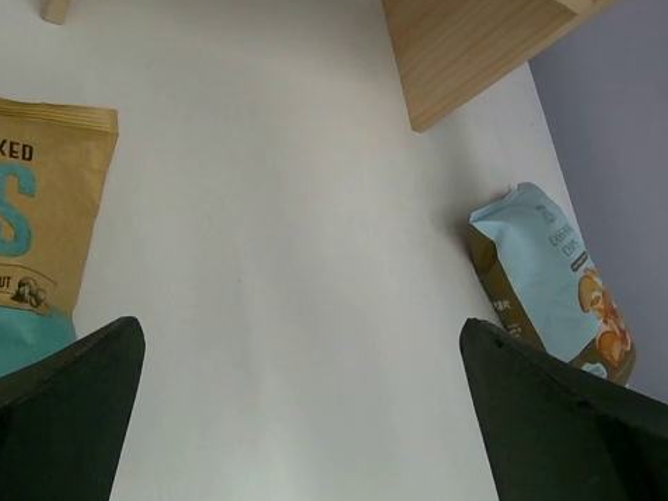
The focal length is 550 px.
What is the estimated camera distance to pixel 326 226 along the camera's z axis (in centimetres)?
48.7

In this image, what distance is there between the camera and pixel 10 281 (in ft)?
0.817

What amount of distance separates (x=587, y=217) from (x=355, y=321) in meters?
0.563

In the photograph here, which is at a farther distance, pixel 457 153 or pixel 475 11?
pixel 457 153

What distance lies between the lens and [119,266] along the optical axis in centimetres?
35.6

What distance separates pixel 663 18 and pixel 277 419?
31.47 inches

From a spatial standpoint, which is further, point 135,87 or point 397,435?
point 397,435

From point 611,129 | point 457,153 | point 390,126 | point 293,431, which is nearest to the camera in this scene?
point 293,431

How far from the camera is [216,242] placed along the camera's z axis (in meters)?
0.410

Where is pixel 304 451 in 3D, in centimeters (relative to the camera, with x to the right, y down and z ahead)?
(-2.2, 14.7, 39.4)

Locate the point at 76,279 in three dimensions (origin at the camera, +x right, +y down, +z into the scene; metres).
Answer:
(-0.145, 0.016, 0.301)

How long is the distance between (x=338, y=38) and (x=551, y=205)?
30.0 cm

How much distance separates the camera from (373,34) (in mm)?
641

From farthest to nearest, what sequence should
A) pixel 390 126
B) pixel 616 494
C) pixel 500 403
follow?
pixel 390 126 → pixel 500 403 → pixel 616 494

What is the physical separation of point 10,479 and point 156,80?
39.7 centimetres

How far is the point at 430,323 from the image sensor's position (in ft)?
1.732

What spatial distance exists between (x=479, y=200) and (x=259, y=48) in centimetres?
31.1

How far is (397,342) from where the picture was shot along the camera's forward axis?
0.491 meters

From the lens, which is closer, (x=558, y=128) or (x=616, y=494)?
(x=616, y=494)

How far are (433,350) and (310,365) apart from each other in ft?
0.479

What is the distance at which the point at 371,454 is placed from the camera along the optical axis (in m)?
0.431

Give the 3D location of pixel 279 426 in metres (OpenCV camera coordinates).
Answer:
(-0.040, 0.127, 0.389)

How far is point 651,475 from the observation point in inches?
2.78
